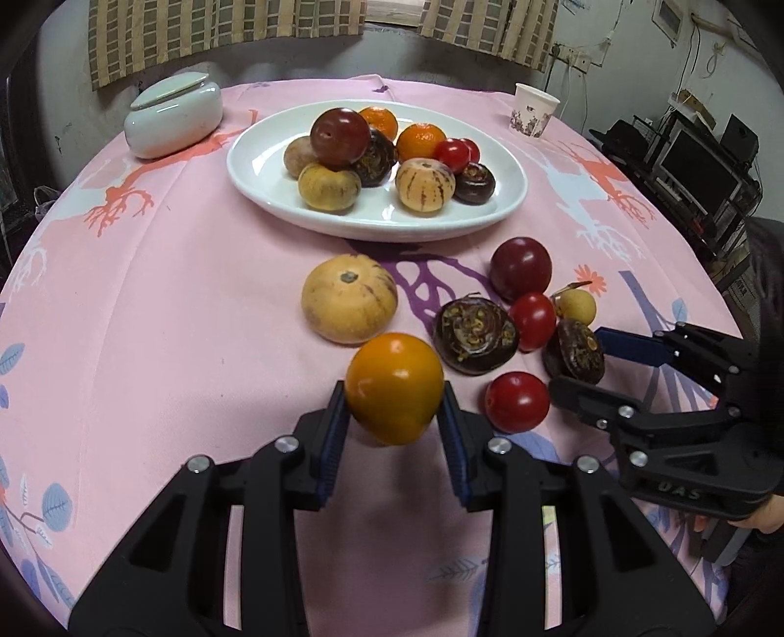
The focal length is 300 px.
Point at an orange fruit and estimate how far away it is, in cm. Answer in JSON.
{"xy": [396, 372], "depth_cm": 9.7}
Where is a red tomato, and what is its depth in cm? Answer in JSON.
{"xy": [515, 399], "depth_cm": 12.1}
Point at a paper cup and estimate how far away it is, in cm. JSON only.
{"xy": [534, 107], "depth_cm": 32.8}
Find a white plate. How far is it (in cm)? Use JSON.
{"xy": [254, 162], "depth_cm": 21.6}
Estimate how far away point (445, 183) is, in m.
0.186
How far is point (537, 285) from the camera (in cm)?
16.2
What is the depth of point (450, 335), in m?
0.141
